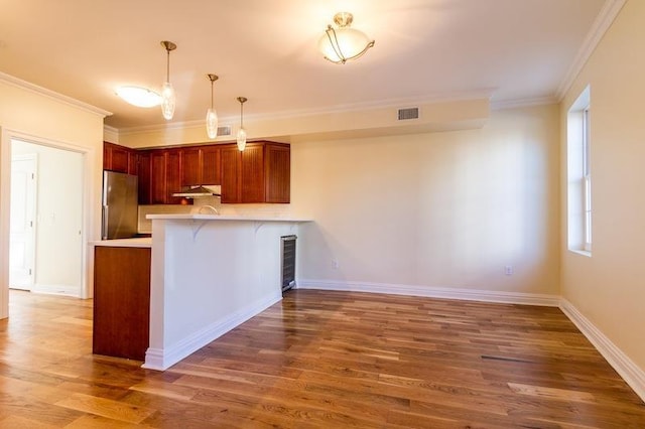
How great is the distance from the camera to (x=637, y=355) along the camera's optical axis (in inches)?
79.2

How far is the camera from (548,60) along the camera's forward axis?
309 cm

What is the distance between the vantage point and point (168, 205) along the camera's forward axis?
18.4 ft

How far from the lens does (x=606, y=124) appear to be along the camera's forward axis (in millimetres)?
2502

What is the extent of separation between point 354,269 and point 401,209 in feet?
3.70

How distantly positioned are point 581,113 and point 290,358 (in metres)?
4.02

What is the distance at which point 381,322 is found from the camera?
10.8 ft

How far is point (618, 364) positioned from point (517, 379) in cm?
79

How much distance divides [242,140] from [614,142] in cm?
345

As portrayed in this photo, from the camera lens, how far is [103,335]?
2.50 m

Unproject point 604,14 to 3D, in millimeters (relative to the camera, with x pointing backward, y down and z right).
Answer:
(-2373, -1500, 2112)

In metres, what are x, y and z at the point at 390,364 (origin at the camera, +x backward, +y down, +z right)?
(-2.35, 1.11, 0.51)

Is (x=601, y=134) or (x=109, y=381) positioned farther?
(x=601, y=134)

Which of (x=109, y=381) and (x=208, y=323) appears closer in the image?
(x=109, y=381)

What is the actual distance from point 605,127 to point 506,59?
3.55ft

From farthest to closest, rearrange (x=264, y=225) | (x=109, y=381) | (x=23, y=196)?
(x=23, y=196) → (x=264, y=225) → (x=109, y=381)

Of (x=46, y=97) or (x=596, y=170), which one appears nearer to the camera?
(x=596, y=170)

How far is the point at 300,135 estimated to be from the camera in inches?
181

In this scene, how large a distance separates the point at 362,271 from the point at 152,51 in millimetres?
3673

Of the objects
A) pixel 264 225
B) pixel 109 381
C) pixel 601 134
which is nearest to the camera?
pixel 109 381

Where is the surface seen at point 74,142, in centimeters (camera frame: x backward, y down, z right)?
(-417, -95, -327)

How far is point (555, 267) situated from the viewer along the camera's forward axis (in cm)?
398

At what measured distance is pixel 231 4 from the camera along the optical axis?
2.30 metres
